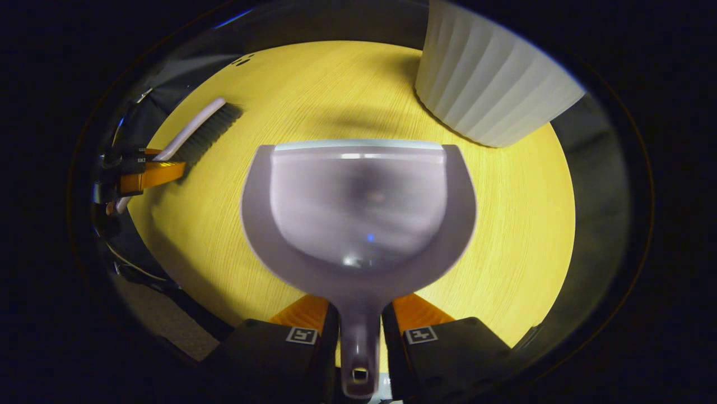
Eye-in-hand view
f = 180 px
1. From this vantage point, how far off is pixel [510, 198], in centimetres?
Pixel [510, 198] has a depth from the camera of 17.8 centimetres.
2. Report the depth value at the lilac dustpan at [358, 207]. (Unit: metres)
The lilac dustpan at [358, 207] appears at a camera distance of 0.168 metres.
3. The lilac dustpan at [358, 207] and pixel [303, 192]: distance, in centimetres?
The vector from the lilac dustpan at [358, 207] to pixel [303, 192] has a length of 5.6 centimetres.
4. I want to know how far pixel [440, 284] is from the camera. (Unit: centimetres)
The distance from the camera to pixel [440, 284] is 16.1 centimetres.
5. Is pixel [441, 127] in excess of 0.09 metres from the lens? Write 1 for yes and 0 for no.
1
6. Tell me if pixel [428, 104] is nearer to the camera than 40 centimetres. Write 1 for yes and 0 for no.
1
